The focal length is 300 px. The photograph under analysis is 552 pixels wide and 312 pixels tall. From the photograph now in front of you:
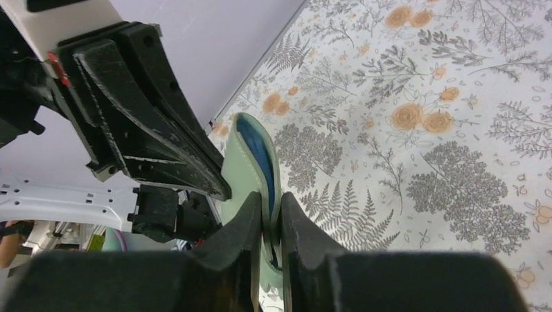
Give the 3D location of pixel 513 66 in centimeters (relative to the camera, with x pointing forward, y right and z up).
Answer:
(33.2, 26.4, 9.9)

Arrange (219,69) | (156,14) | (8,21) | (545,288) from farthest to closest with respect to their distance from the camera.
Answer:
(219,69) → (156,14) → (545,288) → (8,21)

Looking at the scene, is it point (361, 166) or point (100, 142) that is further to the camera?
point (361, 166)

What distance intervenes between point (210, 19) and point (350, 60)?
36.1 cm

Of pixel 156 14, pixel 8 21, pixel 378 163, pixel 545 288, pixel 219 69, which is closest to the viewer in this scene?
pixel 8 21

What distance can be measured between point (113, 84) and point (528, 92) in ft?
1.271

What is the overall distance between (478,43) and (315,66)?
25.7 centimetres

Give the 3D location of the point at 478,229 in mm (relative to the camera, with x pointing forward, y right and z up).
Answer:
(296, 202, -73)

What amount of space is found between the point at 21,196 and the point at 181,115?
0.372 m

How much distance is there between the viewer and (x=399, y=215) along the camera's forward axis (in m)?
0.352

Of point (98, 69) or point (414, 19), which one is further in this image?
point (414, 19)

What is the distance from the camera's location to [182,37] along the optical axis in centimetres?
67.6

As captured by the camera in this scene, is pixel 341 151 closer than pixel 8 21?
No

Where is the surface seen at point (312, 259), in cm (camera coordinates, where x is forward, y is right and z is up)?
(6.7, 0.8, -2.3)

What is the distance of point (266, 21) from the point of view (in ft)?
2.426

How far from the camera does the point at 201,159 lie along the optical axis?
199 mm

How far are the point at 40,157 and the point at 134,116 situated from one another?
673mm

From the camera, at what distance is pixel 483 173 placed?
313mm

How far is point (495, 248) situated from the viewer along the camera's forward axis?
28.2 centimetres

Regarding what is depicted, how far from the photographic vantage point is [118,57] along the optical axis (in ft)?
0.582

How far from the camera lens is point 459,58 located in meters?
0.378

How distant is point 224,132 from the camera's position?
0.677 meters

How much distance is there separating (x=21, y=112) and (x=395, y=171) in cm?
39.0
